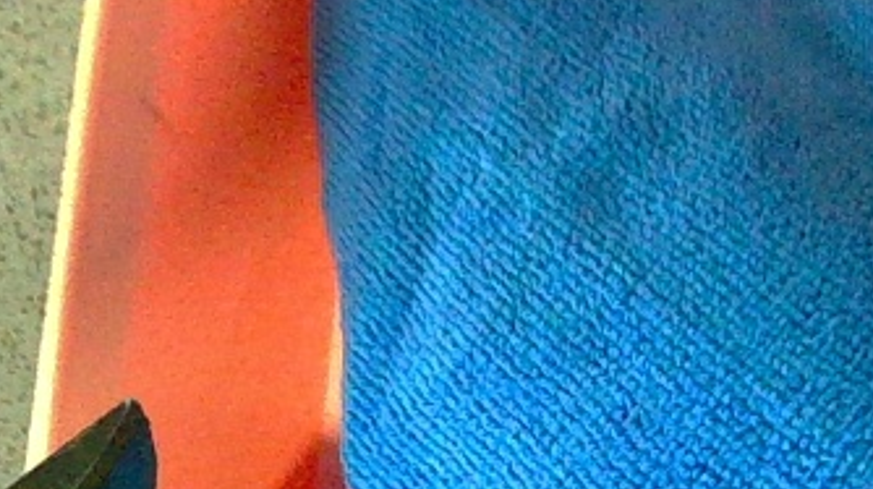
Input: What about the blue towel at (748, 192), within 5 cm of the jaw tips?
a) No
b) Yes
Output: a
